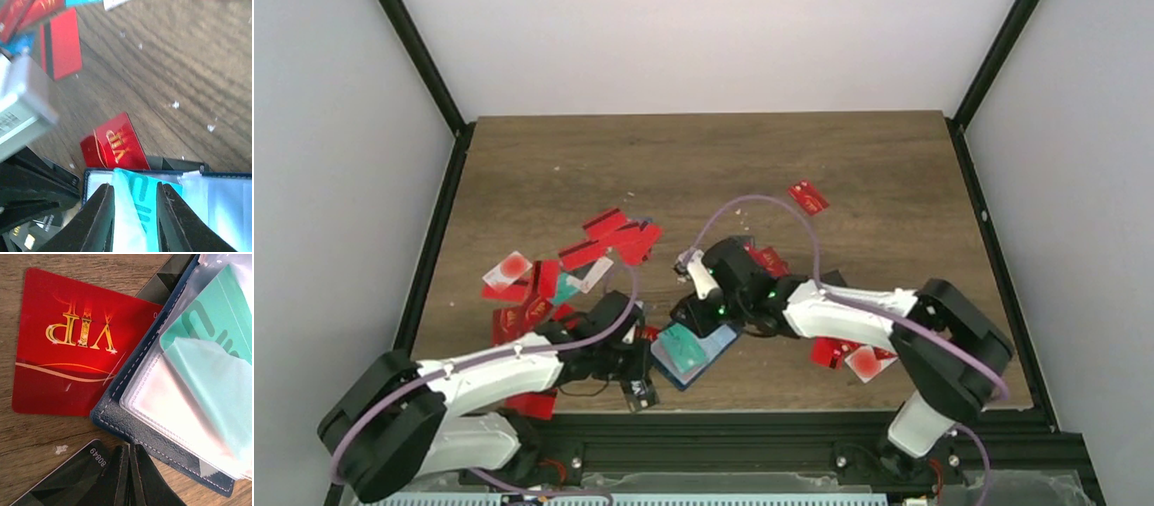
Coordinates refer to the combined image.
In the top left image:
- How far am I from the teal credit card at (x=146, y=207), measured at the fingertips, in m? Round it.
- Approximately 0.06 meters.
